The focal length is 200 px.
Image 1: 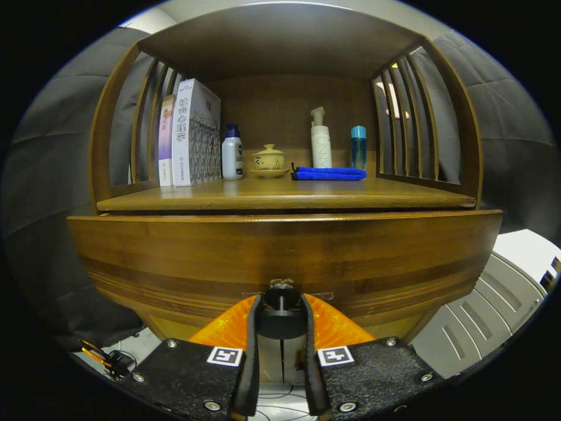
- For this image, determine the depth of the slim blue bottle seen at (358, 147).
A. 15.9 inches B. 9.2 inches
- A
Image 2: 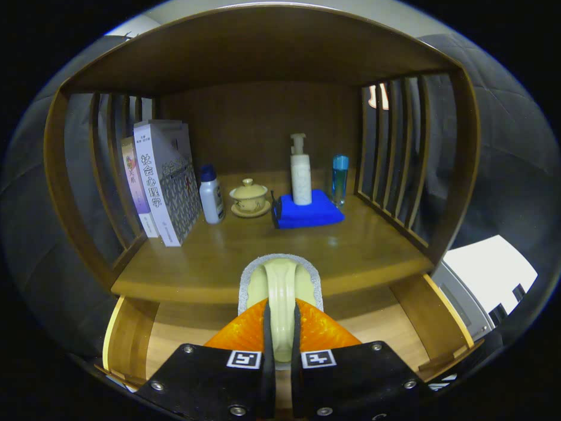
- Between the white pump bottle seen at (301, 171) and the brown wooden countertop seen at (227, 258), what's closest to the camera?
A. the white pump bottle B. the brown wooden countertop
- B
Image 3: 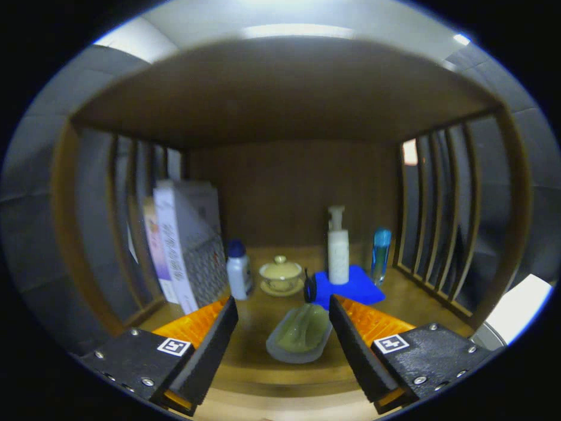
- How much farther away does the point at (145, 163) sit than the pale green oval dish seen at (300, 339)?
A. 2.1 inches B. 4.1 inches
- B
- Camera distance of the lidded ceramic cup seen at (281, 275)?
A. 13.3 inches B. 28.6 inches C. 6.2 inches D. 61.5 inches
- A
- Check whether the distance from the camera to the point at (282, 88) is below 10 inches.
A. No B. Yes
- B
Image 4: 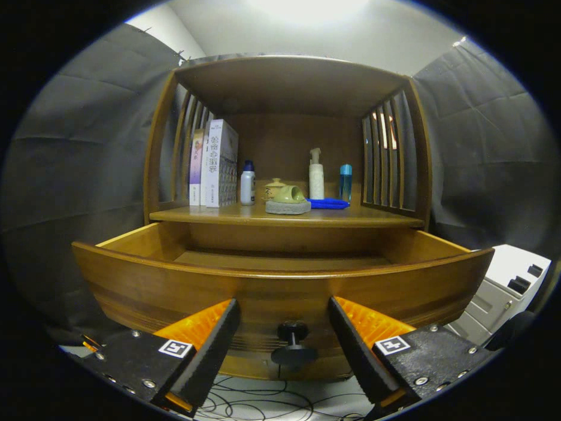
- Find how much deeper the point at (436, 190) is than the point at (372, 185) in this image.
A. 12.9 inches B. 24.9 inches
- A
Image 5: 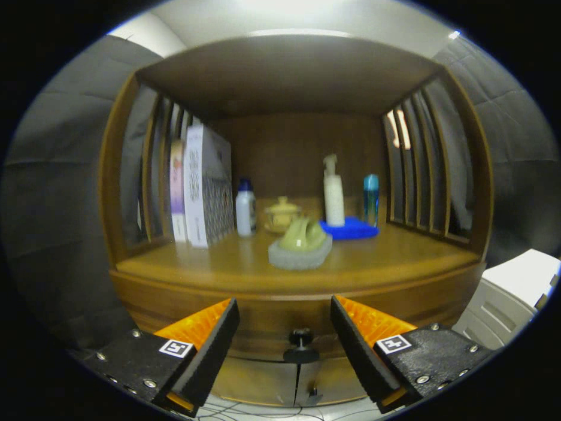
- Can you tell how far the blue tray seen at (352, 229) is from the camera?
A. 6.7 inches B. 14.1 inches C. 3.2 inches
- B
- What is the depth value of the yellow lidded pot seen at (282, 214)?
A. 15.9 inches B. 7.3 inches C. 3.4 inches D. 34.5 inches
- A
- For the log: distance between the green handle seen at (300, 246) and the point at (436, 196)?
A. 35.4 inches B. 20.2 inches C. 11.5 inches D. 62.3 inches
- C
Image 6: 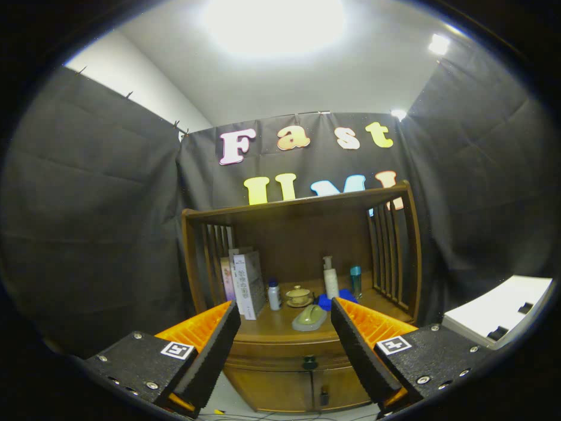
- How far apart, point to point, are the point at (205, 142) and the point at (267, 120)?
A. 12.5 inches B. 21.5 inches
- B
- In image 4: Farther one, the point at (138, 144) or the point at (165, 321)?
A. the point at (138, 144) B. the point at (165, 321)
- A
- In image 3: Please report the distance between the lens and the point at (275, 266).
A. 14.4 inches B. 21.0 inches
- A
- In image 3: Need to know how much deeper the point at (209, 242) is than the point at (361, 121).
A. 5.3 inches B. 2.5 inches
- B
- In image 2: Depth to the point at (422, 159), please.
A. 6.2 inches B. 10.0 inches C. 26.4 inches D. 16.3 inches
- B
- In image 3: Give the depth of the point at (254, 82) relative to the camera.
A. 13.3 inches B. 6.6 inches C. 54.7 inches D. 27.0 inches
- B
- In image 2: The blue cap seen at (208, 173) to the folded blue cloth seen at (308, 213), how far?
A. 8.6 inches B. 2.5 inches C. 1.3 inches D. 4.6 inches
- A
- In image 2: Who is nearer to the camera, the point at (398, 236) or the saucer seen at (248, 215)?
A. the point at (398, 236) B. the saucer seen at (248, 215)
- A
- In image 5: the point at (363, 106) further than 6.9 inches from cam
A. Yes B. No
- A
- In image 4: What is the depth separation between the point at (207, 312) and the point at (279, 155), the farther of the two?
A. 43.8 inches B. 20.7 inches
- B
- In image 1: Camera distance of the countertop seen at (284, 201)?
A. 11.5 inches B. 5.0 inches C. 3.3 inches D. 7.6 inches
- D
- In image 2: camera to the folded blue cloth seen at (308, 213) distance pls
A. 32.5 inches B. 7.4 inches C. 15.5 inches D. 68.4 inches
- C
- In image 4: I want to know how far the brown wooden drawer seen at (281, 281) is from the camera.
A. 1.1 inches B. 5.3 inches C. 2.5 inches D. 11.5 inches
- B
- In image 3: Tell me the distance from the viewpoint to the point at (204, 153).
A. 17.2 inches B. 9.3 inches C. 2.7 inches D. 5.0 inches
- A
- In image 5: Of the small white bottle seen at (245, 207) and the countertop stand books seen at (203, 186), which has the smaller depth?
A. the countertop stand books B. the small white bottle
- A
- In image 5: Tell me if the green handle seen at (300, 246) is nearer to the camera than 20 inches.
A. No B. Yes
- B
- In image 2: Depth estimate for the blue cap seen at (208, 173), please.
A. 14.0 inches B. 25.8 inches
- A
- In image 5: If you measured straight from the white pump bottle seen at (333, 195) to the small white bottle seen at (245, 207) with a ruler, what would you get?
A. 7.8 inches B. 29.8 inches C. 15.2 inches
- A
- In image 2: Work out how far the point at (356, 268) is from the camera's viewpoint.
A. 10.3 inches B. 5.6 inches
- A
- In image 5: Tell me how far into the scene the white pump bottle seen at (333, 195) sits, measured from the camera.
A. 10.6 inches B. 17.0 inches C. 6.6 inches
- B
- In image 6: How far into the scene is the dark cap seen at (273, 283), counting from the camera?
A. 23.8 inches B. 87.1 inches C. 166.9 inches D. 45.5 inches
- A
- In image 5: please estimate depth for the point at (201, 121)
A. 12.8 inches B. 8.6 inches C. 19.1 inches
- C
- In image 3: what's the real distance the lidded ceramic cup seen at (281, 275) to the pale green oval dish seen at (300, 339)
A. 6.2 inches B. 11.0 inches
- A
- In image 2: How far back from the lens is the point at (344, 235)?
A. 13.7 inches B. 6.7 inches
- A
